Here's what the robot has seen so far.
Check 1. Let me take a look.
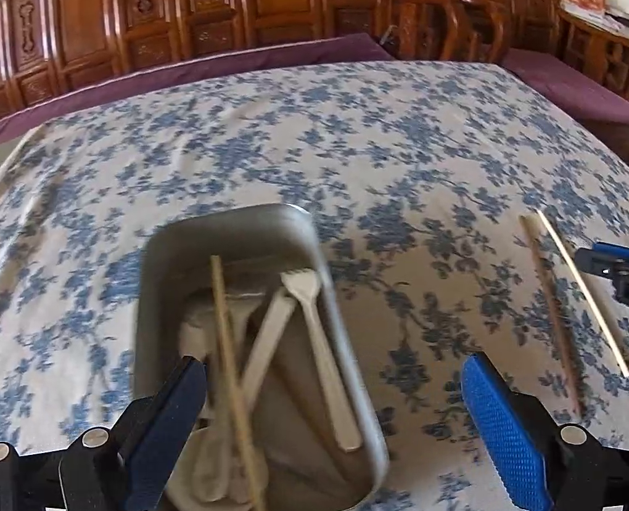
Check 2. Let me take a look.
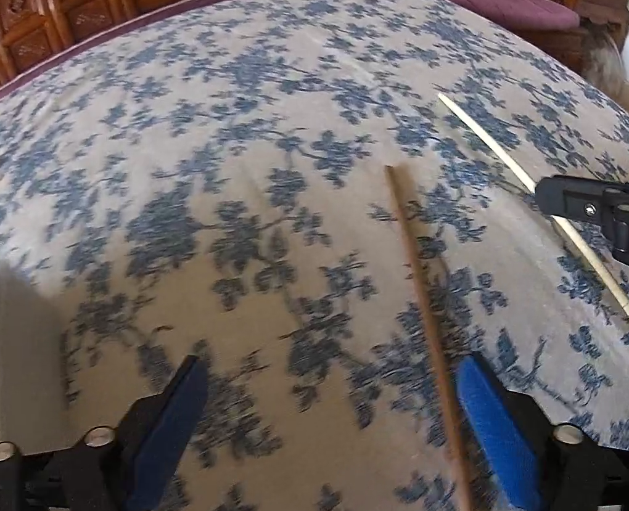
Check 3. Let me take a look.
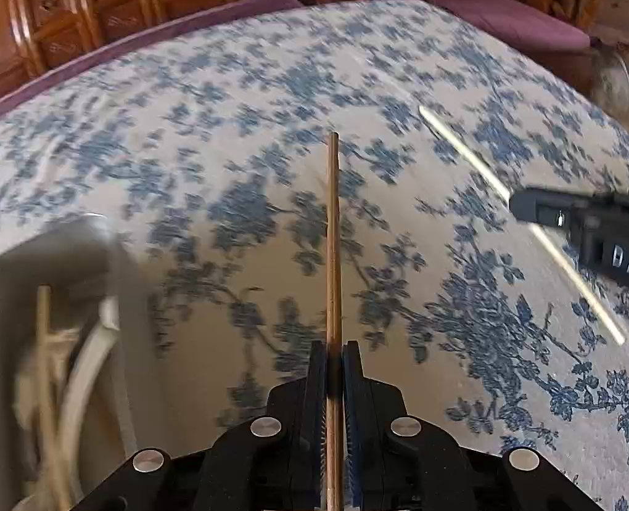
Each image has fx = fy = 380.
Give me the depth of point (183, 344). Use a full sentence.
Point (183, 344) appears at a camera distance of 20 cm.
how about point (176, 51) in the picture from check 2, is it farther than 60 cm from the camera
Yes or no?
No
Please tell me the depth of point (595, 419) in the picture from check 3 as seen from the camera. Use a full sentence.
Along the camera's viewing axis, point (595, 419) in the picture from check 3 is 15 cm out.
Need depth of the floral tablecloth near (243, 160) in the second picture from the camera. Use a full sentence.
The floral tablecloth near (243, 160) in the second picture sits 24 cm from the camera.
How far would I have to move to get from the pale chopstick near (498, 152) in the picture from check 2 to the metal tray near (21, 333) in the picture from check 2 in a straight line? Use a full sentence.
As the crow flies, the pale chopstick near (498, 152) in the picture from check 2 to the metal tray near (21, 333) in the picture from check 2 is 29 cm.
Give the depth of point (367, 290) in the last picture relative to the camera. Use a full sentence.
As far as I can tell, point (367, 290) in the last picture is 22 cm from the camera.
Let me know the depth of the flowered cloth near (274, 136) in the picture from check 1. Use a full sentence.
The camera sees the flowered cloth near (274, 136) in the picture from check 1 at a depth of 46 cm.
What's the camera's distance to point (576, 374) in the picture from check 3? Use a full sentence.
The distance from the camera to point (576, 374) in the picture from check 3 is 17 cm.
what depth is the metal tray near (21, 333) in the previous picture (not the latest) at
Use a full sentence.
The distance from the camera to the metal tray near (21, 333) in the previous picture (not the latest) comes out to 13 cm.
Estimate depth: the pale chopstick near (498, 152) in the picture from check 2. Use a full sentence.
The range from the camera to the pale chopstick near (498, 152) in the picture from check 2 is 23 cm.
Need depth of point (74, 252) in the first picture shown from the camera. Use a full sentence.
Relative to the camera, point (74, 252) in the first picture shown sits at a depth of 33 cm.
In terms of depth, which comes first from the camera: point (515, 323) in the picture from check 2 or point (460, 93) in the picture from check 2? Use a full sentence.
In the depth comparison of point (515, 323) in the picture from check 2 and point (460, 93) in the picture from check 2, the closer one is point (515, 323) in the picture from check 2.
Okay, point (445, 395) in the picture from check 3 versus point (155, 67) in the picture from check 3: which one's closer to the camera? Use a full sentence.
Depth-wise, of point (445, 395) in the picture from check 3 and point (155, 67) in the picture from check 3, the nearer is point (445, 395) in the picture from check 3.
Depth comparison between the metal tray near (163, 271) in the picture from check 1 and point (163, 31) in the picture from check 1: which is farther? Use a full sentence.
As for the metal tray near (163, 271) in the picture from check 1 and point (163, 31) in the picture from check 1, the farther away is point (163, 31) in the picture from check 1.
